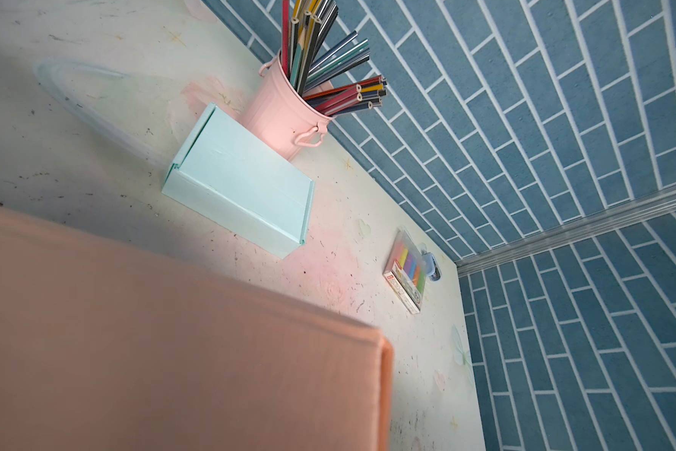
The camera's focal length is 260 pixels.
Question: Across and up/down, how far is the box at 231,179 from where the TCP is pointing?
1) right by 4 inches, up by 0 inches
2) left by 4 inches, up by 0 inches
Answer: 2

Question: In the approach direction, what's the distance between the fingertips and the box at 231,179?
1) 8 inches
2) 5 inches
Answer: 1

